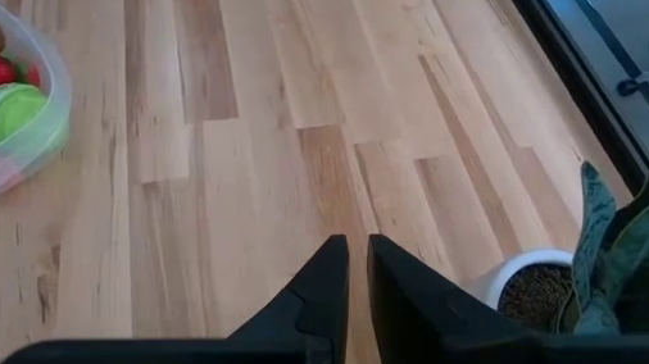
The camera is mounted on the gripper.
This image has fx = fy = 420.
Between the spot at (x=609, y=290) and the spot at (x=373, y=210), what's the distance?
A: 26 centimetres
B: 17 centimetres
-> B
Which is farther out, the spot at (x=94, y=300) or the spot at (x=104, y=142)?
A: the spot at (x=104, y=142)
B: the spot at (x=94, y=300)
-> A
Tell me the distance from the viewpoint to the spot at (x=609, y=290).
A: 25 centimetres
B: 7 centimetres
C: 16 centimetres
D: 11 centimetres
-> C
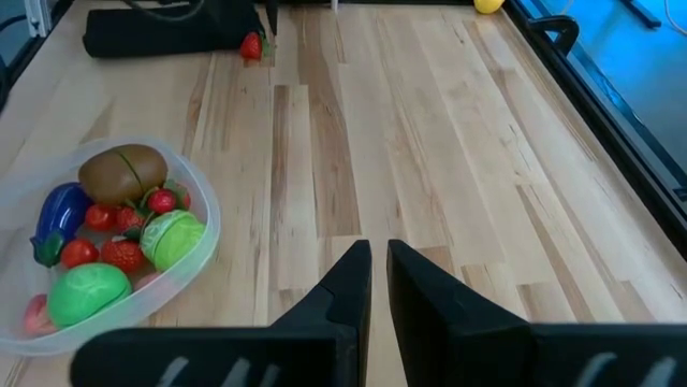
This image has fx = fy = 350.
Between the spot at (x=296, y=249) and the spot at (x=443, y=228), what's the distance?
A: 9 centimetres
B: 6 centimetres
C: 15 centimetres
-> C
Tell me the distance from the viewpoint to the spot at (x=84, y=155).
A: 33 centimetres
B: 18 centimetres
-> A
